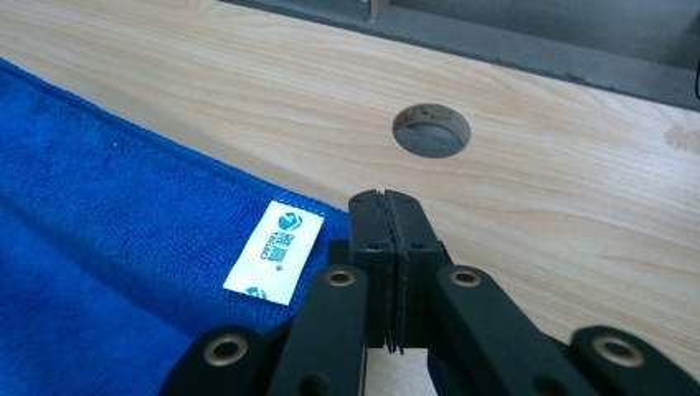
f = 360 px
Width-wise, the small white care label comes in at 3.0 cm.
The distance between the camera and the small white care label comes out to 16.4 cm.
